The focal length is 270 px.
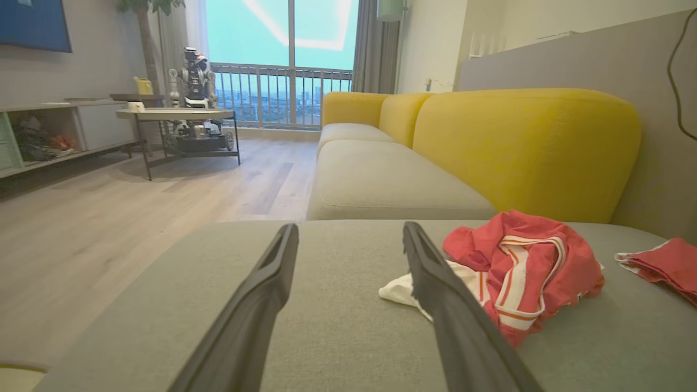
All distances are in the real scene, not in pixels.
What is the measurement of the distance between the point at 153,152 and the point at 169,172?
31.63 inches

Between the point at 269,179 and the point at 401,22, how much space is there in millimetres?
2827

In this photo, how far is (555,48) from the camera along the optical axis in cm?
101.6

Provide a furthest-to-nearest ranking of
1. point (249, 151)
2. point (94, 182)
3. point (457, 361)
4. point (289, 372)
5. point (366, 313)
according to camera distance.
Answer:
1. point (249, 151)
2. point (94, 182)
3. point (366, 313)
4. point (289, 372)
5. point (457, 361)

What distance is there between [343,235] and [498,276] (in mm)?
252

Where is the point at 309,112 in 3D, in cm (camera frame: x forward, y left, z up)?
(400.1, 60.4, 143.7)

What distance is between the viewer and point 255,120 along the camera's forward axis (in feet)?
13.159

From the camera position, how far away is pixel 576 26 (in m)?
1.183

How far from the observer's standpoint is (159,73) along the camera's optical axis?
9.628 feet

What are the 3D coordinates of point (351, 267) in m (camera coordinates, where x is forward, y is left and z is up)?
(0.386, -0.003, -0.087)

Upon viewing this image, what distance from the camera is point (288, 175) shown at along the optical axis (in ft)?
7.162

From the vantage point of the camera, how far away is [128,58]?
2.700 metres

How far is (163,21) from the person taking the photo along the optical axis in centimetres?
309.1

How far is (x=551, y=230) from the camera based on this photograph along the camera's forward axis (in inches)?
13.37

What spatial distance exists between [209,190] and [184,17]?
2985 mm

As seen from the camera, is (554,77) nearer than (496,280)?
No

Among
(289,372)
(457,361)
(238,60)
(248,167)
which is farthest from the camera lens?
(238,60)

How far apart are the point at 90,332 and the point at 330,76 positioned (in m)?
4.081

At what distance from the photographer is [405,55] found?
3.095 m

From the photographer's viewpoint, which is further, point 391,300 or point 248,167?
point 248,167

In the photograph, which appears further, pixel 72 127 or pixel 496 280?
pixel 72 127

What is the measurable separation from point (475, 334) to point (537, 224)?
1.208 ft

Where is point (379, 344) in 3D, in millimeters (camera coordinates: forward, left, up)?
(270, -31, -140)
